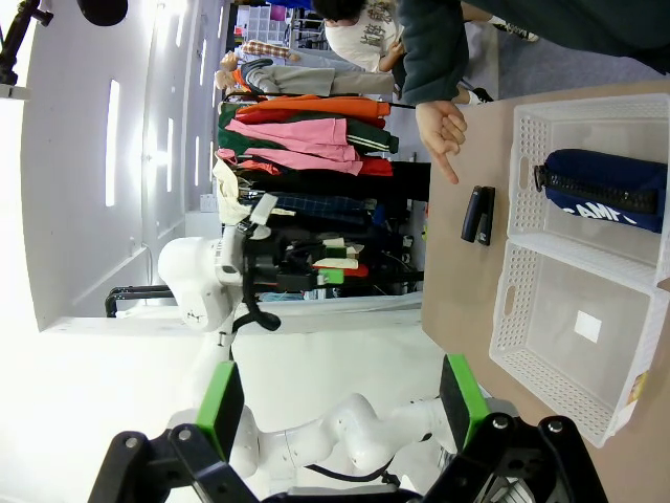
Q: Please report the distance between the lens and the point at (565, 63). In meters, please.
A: roughly 1.30 m
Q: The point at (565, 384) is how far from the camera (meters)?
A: roughly 0.50 m
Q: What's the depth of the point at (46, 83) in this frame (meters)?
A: roughly 1.54 m
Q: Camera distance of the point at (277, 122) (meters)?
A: roughly 1.76 m
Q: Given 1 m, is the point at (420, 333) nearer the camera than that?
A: nope
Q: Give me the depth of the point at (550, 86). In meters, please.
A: roughly 1.43 m
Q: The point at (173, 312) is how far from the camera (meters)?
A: roughly 2.01 m
